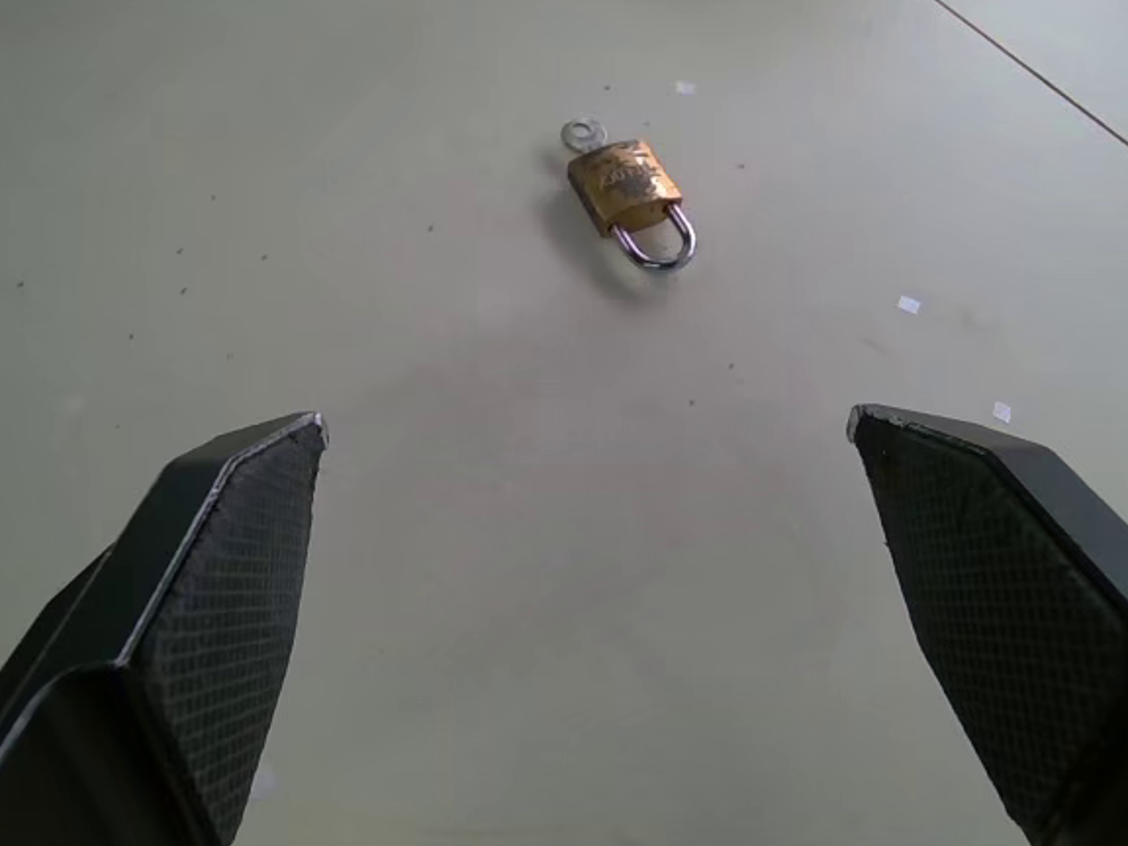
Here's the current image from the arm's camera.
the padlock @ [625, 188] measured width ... 2.4 centimetres
